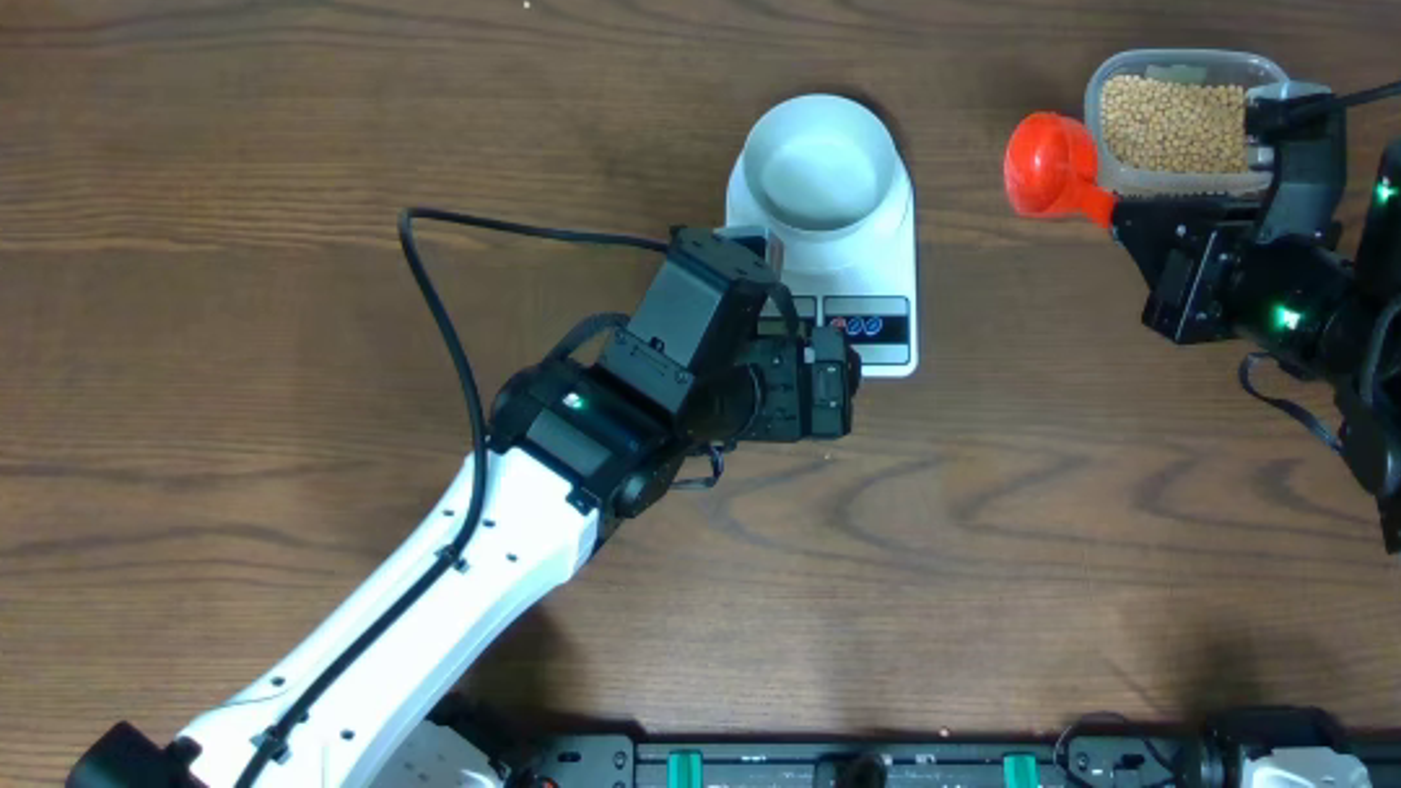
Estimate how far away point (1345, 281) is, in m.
0.553
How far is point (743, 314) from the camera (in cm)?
59.3
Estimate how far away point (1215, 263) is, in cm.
58.4
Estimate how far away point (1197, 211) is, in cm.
61.4
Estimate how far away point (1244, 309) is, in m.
0.586
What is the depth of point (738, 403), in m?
0.664
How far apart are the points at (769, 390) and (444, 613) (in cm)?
26.7
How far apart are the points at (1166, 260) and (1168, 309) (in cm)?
7.4
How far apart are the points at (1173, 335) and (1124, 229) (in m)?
0.102
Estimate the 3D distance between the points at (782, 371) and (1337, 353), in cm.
29.0
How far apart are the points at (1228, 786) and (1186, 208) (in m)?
0.344
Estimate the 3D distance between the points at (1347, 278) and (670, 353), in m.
0.321
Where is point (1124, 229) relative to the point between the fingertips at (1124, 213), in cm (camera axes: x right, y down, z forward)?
-0.2, 1.0, -0.7
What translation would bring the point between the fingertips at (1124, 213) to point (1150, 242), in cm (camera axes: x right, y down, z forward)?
0.9, 1.8, -1.8
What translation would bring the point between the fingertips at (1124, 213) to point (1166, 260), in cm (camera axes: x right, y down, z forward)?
1.6, 2.8, -2.3
